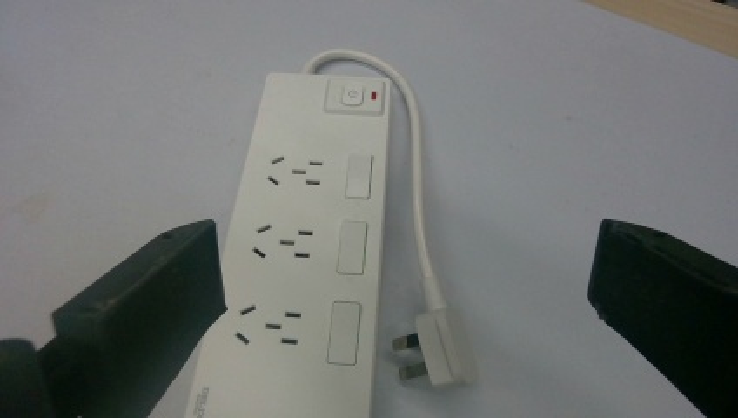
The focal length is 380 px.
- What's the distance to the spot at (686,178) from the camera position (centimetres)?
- Estimated at 24.5 centimetres.
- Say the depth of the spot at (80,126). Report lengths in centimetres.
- Its depth is about 26.9 centimetres.
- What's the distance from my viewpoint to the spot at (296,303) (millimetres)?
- 193 millimetres from the camera.
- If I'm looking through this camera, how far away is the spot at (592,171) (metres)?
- 0.248 metres, roughly.
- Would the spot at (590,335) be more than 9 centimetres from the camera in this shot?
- Yes.
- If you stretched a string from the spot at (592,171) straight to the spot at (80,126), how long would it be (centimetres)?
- Somewhere around 35.6 centimetres.
